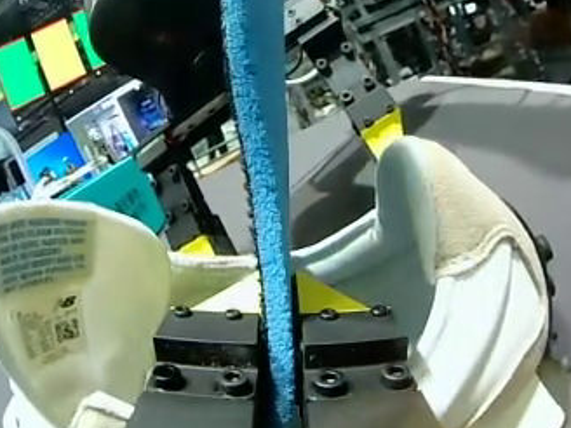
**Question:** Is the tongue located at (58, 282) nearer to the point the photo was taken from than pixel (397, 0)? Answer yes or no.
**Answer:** yes

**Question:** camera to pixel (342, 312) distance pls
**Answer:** About 9.2 centimeters.

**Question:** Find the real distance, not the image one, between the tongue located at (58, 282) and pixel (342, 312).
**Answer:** Somewhere around 8.6 centimeters.

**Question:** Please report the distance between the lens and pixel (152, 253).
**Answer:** 12.0 centimeters.

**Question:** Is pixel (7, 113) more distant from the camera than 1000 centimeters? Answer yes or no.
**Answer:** no

